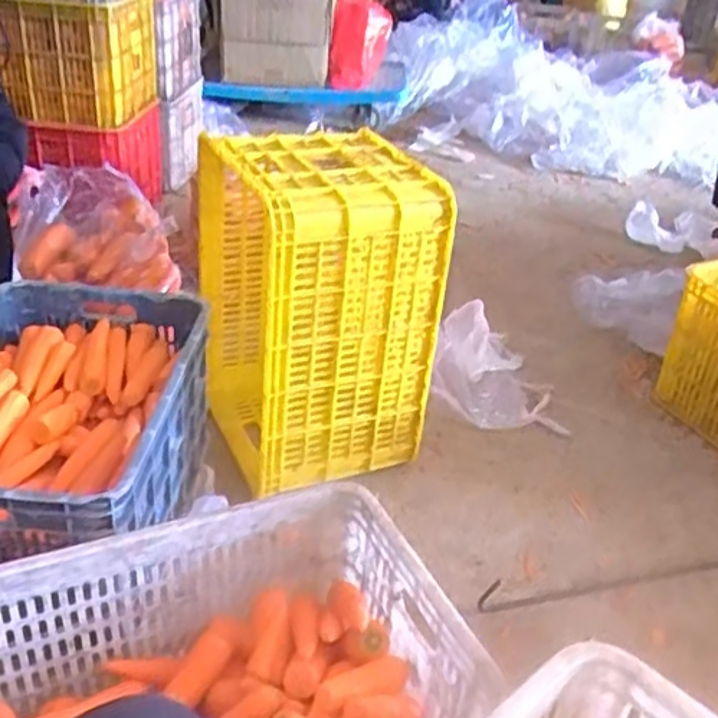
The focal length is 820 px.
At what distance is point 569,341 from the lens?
193.8 cm

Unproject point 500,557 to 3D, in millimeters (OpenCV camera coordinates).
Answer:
(229, 323, 1331)

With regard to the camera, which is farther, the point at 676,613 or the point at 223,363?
the point at 223,363

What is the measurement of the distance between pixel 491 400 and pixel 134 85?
143.8cm

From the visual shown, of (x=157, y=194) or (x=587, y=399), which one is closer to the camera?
(x=587, y=399)

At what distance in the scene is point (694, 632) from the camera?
1252 mm

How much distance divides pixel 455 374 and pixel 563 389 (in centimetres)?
23.6

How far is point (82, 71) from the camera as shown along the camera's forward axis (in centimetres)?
200.3

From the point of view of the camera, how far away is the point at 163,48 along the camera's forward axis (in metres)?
2.417

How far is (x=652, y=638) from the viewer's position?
1229 mm

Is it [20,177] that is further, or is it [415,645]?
[20,177]

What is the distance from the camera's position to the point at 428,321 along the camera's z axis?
1.361 m

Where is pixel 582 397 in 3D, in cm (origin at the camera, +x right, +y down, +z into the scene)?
(47.8, 8.3, 175.2)

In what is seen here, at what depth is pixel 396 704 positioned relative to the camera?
2.876 feet

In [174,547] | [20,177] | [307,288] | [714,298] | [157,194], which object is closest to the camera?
[174,547]

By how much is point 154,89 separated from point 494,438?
157.5 centimetres

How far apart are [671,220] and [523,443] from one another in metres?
1.495

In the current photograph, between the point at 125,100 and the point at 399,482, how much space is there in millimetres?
1520

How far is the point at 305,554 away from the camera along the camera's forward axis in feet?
3.350

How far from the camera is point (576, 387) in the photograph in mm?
1778

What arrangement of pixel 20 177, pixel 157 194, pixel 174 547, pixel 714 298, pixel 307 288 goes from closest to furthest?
pixel 174 547, pixel 307 288, pixel 714 298, pixel 20 177, pixel 157 194

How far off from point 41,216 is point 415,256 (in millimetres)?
804

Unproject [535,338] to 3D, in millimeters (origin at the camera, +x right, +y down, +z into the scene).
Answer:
(421, -48, 1944)
